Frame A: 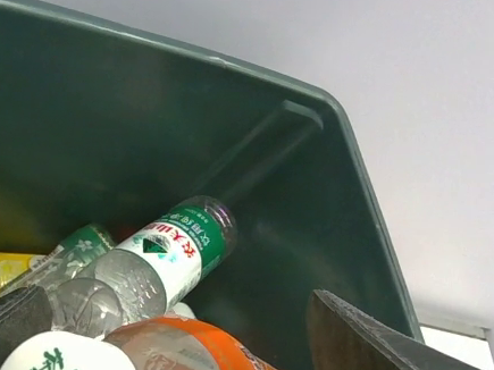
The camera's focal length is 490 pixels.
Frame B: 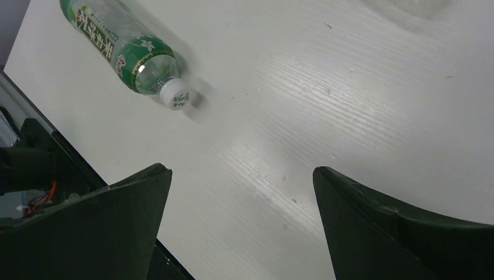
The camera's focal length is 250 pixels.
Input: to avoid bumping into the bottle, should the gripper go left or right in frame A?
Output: Right.
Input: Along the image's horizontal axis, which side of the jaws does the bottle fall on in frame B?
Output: Left.
